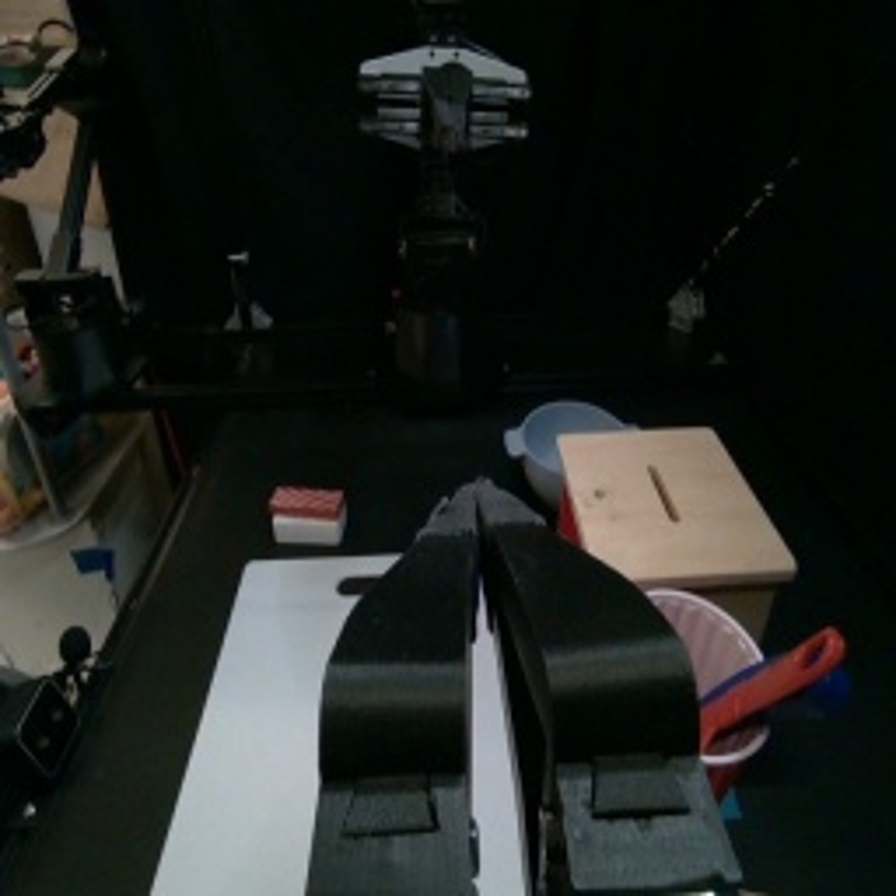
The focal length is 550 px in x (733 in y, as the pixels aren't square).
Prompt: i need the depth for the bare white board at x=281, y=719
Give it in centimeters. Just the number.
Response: 44.2

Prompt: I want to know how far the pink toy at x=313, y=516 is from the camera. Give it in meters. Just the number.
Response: 0.577

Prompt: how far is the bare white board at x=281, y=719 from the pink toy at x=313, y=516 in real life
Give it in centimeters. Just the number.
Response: 17.5

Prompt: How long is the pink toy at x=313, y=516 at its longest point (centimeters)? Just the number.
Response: 7.8

